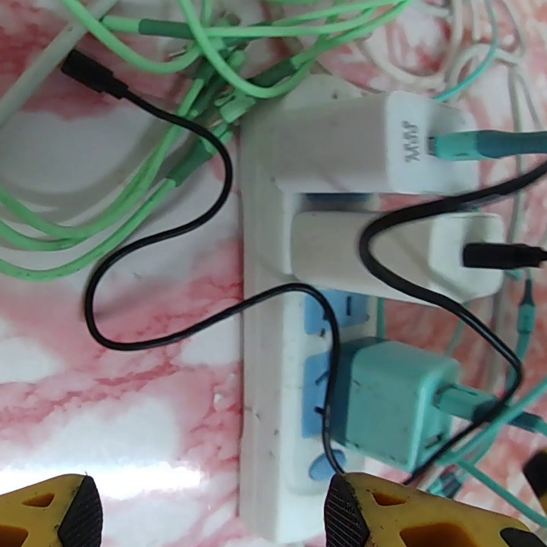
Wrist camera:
With image x growing to the right, if the target is the teal plug at 391,403 and the gripper is at the white power strip at 262,339, is the error (target x minus gripper x) negative or positive?
A) positive B) negative
A
If the arms must not cross, with one working from the image's left and the other from its right, which object goes to the right arm, the white power strip at 262,339 or the teal plug at 391,403?
A) the teal plug B) the white power strip
A
